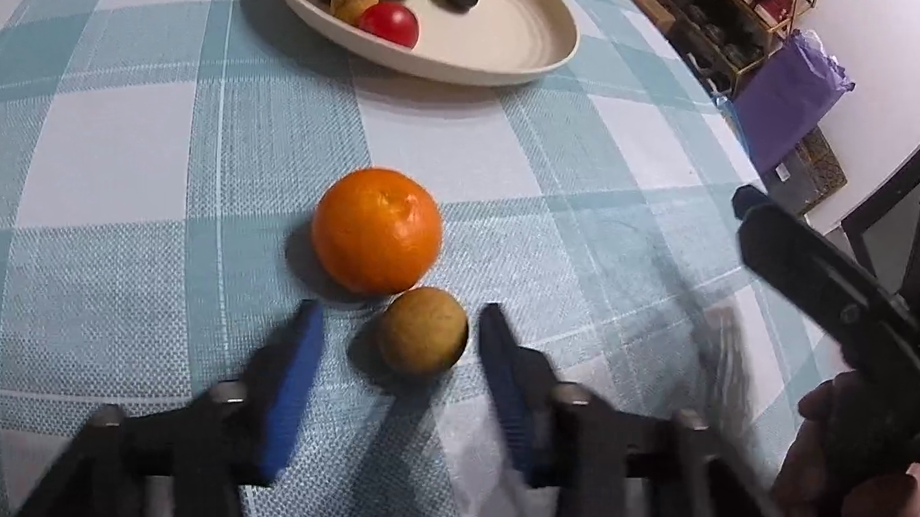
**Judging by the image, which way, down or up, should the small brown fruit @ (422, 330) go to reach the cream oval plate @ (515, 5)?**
Up.

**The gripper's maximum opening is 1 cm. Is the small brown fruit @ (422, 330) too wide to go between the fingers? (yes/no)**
Yes.

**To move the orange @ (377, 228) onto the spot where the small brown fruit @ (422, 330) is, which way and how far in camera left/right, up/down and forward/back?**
1.3 cm to the right, then 2.8 cm down, then 0.7 cm back.

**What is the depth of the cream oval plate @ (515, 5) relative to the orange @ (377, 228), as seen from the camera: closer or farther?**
Farther.

